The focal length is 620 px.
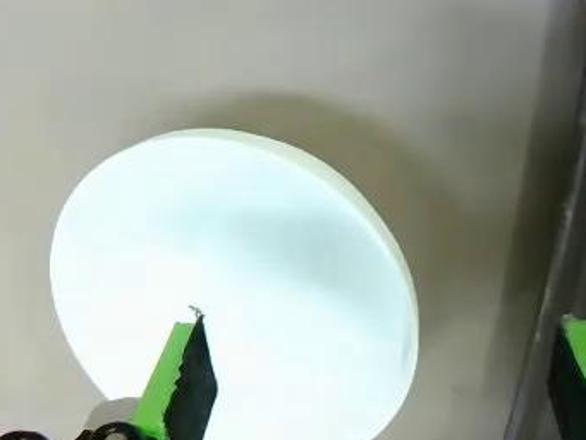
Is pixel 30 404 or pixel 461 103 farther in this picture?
pixel 30 404

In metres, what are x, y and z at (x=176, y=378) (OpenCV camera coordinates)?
(-0.024, 0.032, 0.121)

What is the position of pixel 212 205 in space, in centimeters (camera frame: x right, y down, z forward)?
(-2.1, -0.4, 15.8)

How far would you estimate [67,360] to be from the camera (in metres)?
0.27

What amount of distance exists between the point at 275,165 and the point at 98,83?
0.09 m

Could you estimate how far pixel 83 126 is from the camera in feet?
0.71

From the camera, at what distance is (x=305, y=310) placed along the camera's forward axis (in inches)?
6.47

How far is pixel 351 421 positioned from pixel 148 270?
0.07m

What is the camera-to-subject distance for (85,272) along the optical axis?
0.18m

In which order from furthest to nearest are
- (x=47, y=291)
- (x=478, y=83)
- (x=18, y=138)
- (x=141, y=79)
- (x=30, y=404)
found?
(x=30, y=404), (x=47, y=291), (x=18, y=138), (x=141, y=79), (x=478, y=83)

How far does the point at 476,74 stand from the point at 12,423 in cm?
28.8

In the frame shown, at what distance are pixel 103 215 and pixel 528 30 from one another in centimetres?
13.1

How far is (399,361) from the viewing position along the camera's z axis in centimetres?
16.2

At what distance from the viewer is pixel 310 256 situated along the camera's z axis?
0.16 m

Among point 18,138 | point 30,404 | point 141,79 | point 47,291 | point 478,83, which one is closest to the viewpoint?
point 478,83

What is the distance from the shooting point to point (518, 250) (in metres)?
0.19

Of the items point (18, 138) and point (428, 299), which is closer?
point (428, 299)

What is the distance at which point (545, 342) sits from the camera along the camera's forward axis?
18.0 cm

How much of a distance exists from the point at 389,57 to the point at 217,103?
0.06 meters

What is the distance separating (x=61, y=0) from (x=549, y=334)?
0.646ft

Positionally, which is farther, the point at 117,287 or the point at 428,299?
the point at 428,299

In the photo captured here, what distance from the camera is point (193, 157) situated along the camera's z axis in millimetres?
153

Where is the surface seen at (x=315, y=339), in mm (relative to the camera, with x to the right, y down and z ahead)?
(6, 32, 167)
